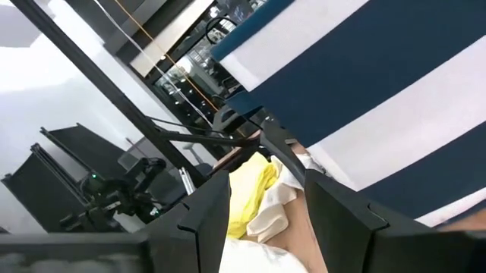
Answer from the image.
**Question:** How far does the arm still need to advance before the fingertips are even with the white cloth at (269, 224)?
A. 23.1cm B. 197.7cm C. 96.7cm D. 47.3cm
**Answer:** A.

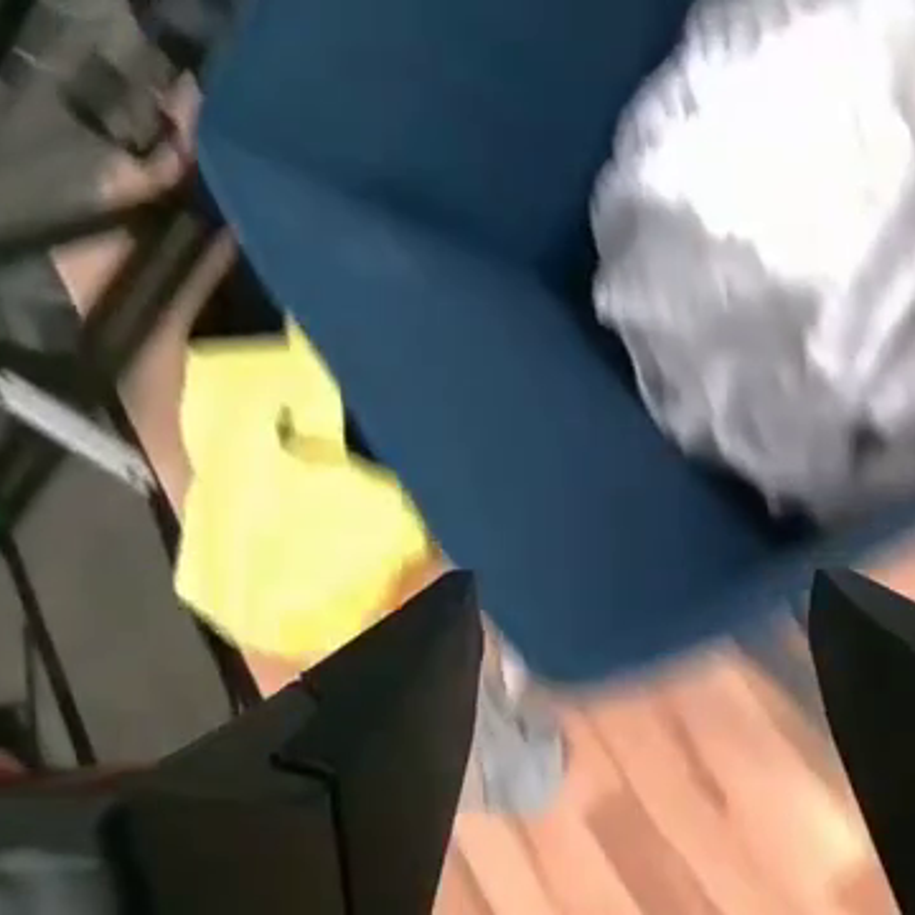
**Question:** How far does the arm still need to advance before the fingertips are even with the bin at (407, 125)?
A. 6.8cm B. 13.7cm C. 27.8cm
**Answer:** C.

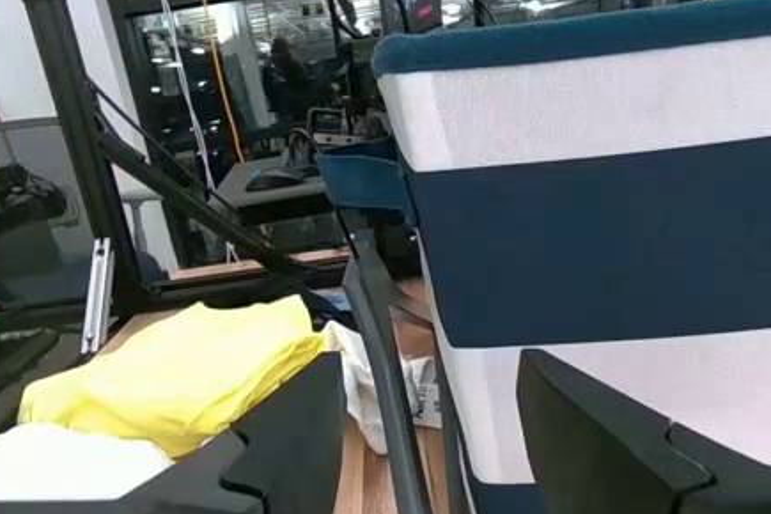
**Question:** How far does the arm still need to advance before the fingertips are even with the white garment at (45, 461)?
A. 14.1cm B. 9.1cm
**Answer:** B.

